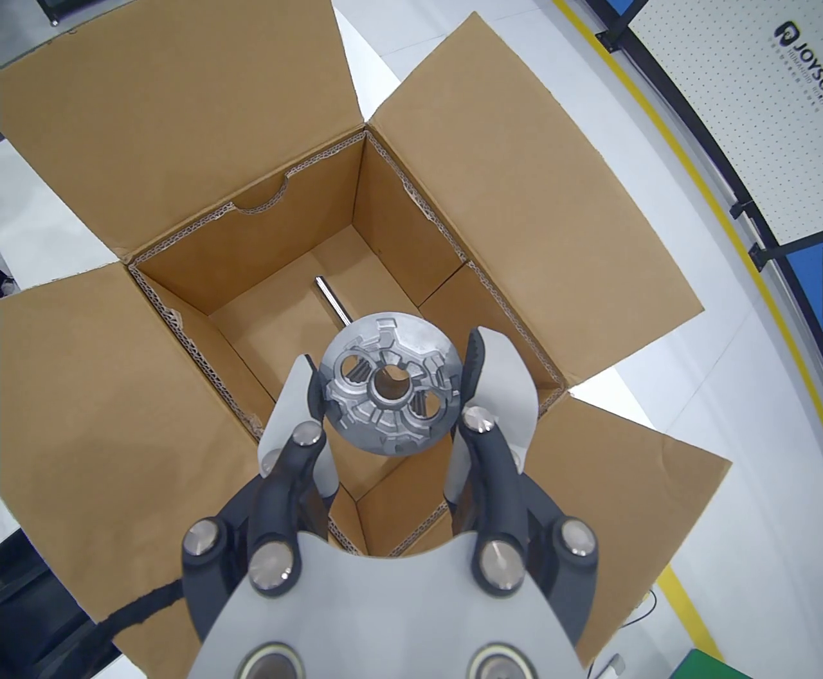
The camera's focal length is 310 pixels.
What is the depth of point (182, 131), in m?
0.20
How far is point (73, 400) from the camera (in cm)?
17.8
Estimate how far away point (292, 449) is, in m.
0.09
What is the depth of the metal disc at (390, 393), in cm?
11.8
